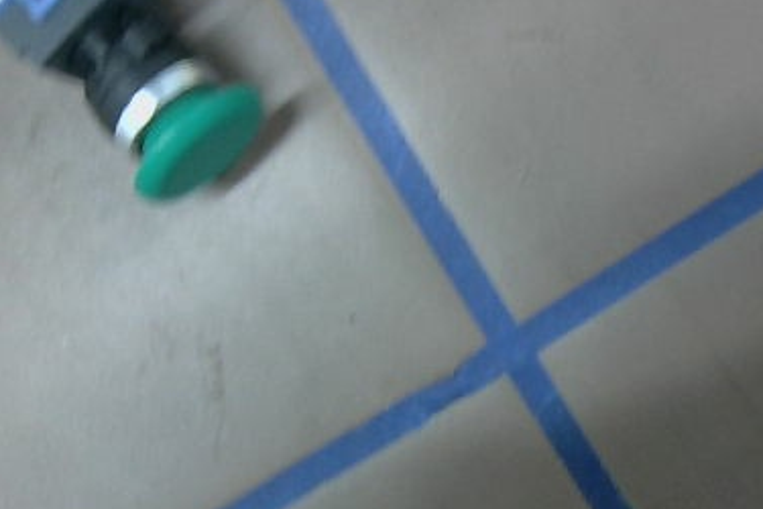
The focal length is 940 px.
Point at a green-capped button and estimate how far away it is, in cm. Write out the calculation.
Pixel: (204, 131)
Edges: (139, 167), (261, 106)
Apparent size = sqrt((261 - 139)^2 + (167 - 106)^2) = 136 px
Actual size ≈ 3.4 cm
Distance = focal length * actual size / apparent size = 940 * 3.4 / 136 = 23.5 cm
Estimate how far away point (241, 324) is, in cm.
27.1
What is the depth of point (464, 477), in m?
0.278
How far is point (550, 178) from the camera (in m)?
0.267
